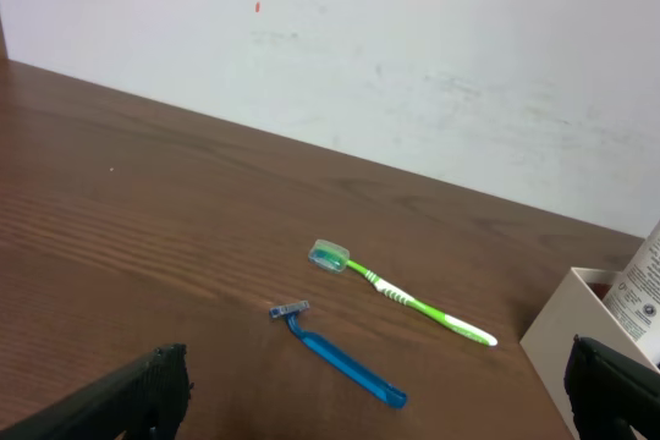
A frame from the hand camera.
<question>How much farther forward along the approach axis is the toothbrush at 330,256 than the fingertips (cm)?</question>
<answer>25.2 centimeters</answer>
<question>Need the left-right offset of the toothbrush at 330,256 wrt the fingertips. Give it in cm.</question>
<answer>left: 3.6 centimeters</answer>
